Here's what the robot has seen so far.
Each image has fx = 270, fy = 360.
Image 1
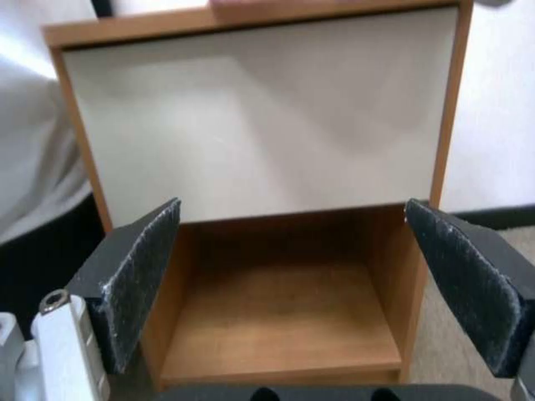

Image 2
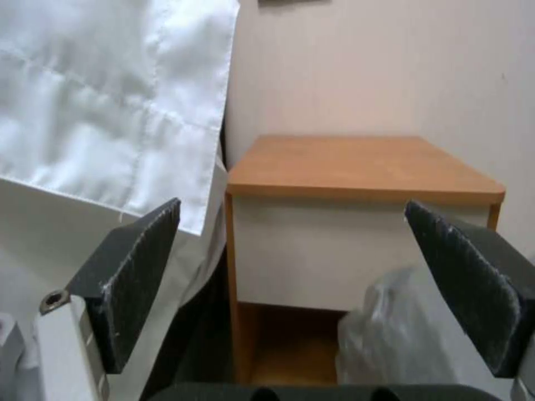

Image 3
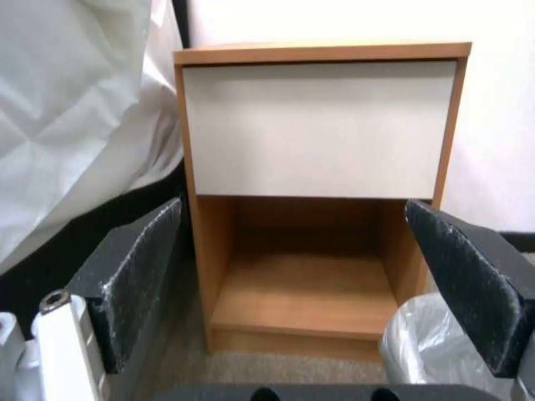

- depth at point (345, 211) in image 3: 72 cm
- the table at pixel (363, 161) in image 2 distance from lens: 47 cm
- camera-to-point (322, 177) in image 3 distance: 40 cm
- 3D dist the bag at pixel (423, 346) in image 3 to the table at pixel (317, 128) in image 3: 23 cm
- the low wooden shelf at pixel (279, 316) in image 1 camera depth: 47 cm
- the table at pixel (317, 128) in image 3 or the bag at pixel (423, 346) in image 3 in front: the bag
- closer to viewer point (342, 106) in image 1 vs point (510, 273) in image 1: point (510, 273) in image 1
